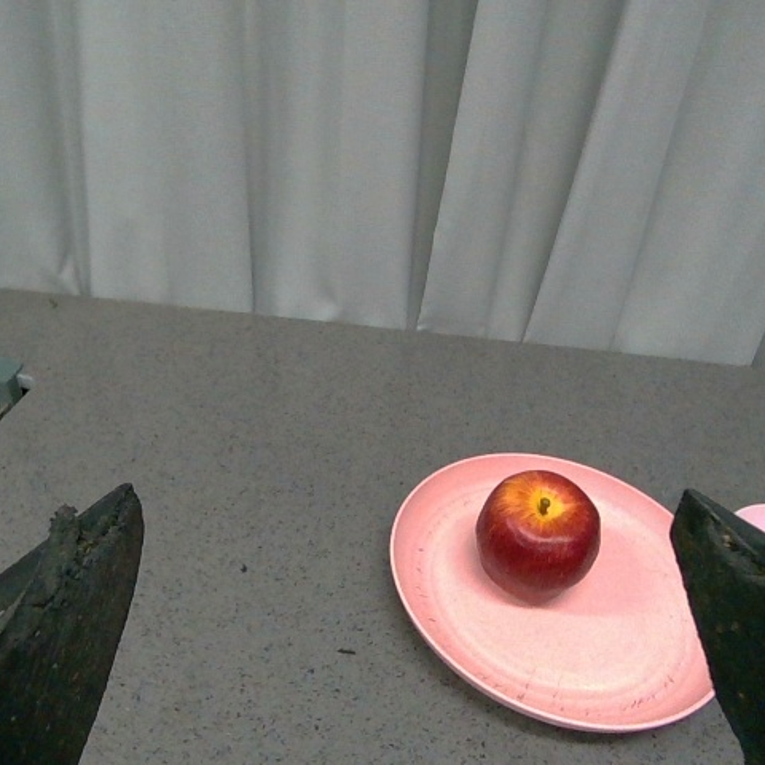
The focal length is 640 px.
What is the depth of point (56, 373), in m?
0.651
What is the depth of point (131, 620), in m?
0.409
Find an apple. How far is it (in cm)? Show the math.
Location: (537, 526)
Opposite edges: (492, 579), (582, 489)
Apparent span = sqrt((582 - 492)^2 + (579 - 489)^2) = 127 px
Actual span ≈ 8.4 cm
Depth = focal length * actual span / apparent span = 640 * 8.4 / 127 = 42.3 cm
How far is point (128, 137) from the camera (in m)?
0.686
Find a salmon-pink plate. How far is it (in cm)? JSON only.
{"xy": [608, 660], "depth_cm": 39.7}
